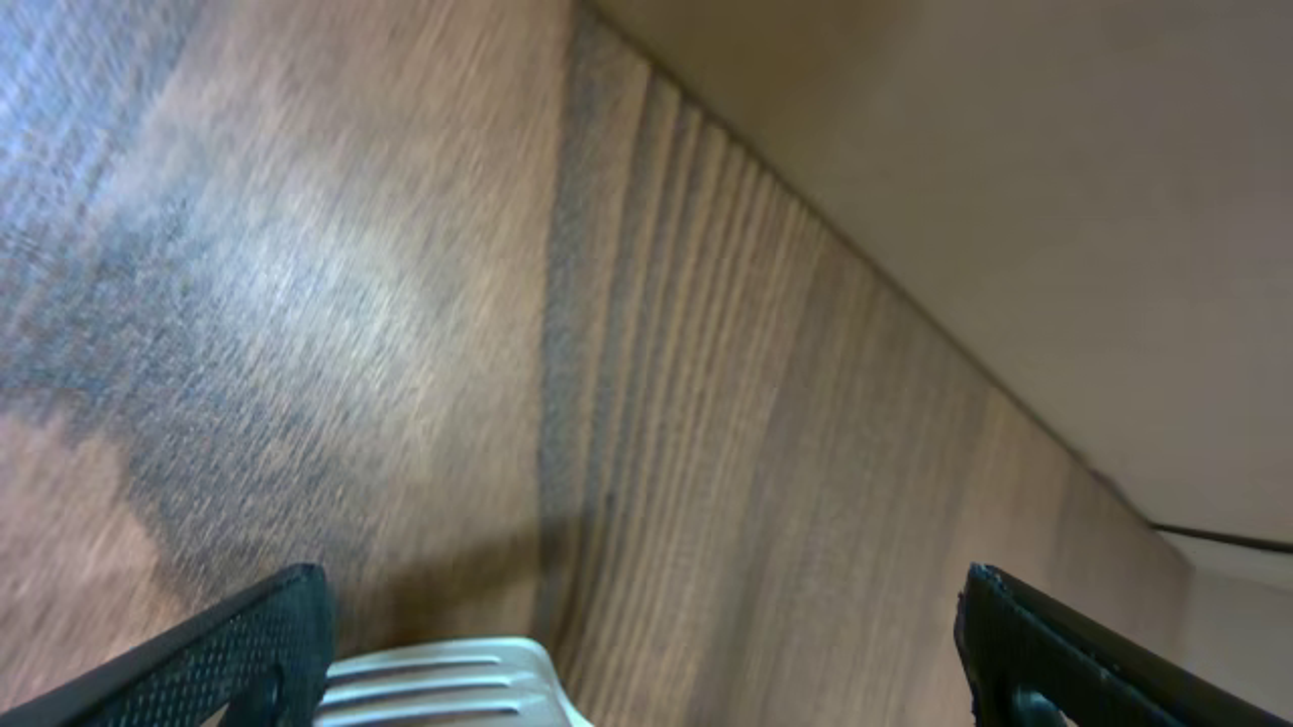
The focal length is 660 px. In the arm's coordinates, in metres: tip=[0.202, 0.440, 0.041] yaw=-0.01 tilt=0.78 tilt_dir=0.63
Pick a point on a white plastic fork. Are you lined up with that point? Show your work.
White plastic fork: pixel (477, 683)
Where the gripper would land if it went straight down: (488, 521)
Error right in the image ≈ -0.006 m
Error up in the image ≈ -0.030 m
Image right, in the arm's axes = (cos(yaw), sin(yaw)) = (cos(-0.01), sin(-0.01)) = (1.000, -0.010)
Image up, in the arm's axes = (-sin(yaw), cos(yaw)) = (0.010, 1.000)
Move = error right * image right + error up * image up = -0.006 * (1.000, -0.010) + (-0.030) * (0.010, 1.000) = (-0.006, -0.030) m
New position = tip + move = (0.202, 0.440) + (-0.006, -0.030) = (0.196, 0.410) m
Distance to move = sqrt((-0.006)^2 + (-0.030)^2) = 0.031 m
Lined up (within 0.02 m)? 0.031 >= 0.02, so no
